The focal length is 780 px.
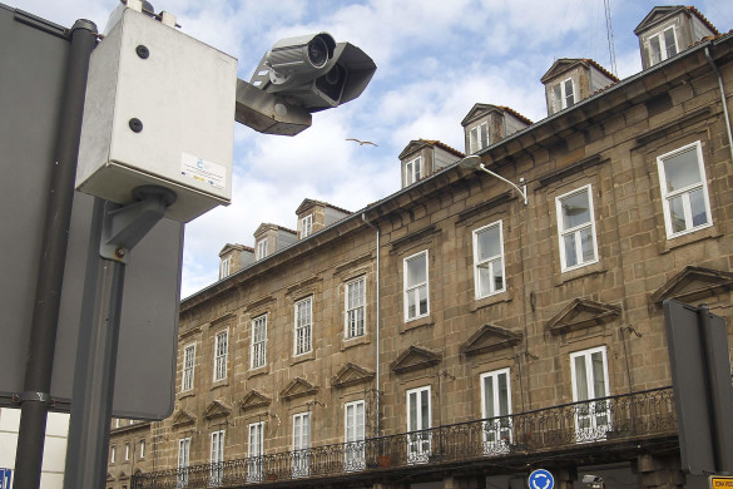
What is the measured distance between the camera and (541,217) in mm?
23290

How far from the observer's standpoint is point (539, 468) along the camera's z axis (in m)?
20.4

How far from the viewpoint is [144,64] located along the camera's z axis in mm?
2410

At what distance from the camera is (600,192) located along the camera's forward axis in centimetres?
2181

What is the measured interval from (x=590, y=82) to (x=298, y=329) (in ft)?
51.7

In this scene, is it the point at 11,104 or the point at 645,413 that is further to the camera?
the point at 645,413

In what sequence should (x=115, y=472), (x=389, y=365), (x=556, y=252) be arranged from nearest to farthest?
(x=556, y=252) < (x=389, y=365) < (x=115, y=472)

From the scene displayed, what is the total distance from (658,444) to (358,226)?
51.0 feet

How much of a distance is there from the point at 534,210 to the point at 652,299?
5.14 meters

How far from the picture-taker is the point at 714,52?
63.3ft

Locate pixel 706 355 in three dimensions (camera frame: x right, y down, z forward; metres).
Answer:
(2.24, 0.73, 4.99)

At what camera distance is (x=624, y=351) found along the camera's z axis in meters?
20.0

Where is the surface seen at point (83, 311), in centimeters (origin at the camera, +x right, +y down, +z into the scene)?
(-83, 20, 236)

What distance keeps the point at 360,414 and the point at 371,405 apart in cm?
98

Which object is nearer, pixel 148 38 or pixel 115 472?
pixel 148 38

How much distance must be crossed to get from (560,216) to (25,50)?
70.0ft

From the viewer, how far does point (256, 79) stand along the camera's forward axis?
9.71 ft

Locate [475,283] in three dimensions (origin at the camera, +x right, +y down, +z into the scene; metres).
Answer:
(3.52, 1.27, 24.99)

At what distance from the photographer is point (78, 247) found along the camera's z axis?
2.64 metres

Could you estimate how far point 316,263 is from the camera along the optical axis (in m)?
32.6

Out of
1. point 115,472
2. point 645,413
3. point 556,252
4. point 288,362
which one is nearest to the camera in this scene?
point 645,413

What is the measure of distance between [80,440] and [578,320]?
2028 centimetres

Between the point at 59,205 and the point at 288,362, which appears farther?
the point at 288,362
